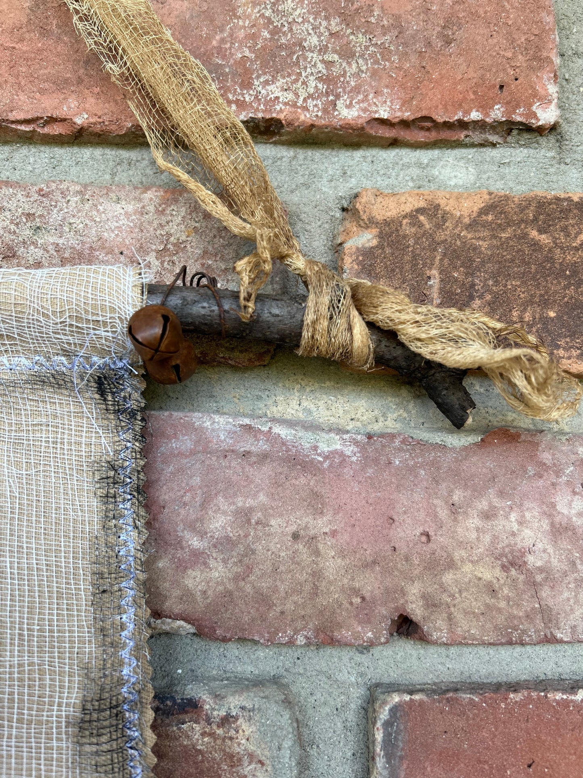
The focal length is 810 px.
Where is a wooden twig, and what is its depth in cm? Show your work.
Location: (290, 333)
Edges: (150, 286), (474, 403)
Size in the image = √((474 - 150)² + (403 - 286)²) = 344 px
Real size ≈ 8.2 cm
Distance from the camera = focal length · real size / size in the image = 810 · 8.2 / 344 = 19.3 cm
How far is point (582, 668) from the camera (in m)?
0.199
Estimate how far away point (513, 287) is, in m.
0.206
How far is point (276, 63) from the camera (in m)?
0.211
